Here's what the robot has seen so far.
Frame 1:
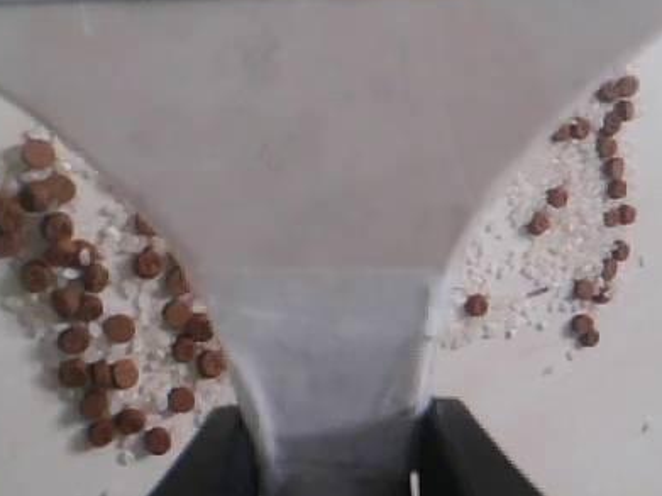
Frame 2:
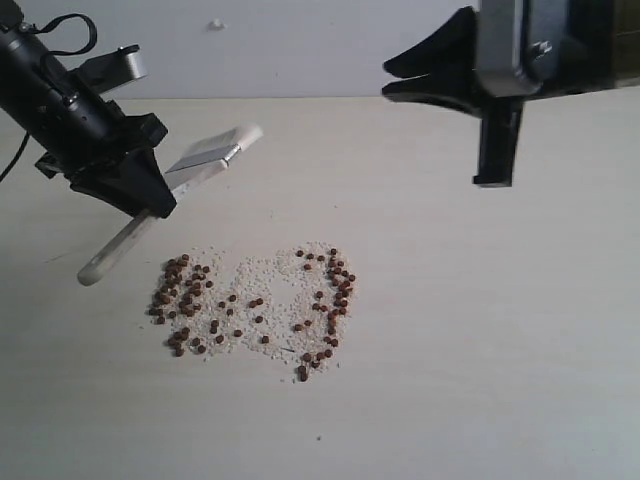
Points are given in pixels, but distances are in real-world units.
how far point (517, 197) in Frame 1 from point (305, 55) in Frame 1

Approximately 0.190 meters

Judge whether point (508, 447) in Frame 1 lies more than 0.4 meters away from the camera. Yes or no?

No

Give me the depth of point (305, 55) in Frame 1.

Approximately 0.102 meters

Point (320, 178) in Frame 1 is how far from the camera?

Approximately 0.105 meters

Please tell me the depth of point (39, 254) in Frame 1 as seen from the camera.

Approximately 0.208 meters

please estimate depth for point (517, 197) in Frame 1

Approximately 0.280 meters

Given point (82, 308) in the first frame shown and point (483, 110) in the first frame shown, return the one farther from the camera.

Point (82, 308) in the first frame shown

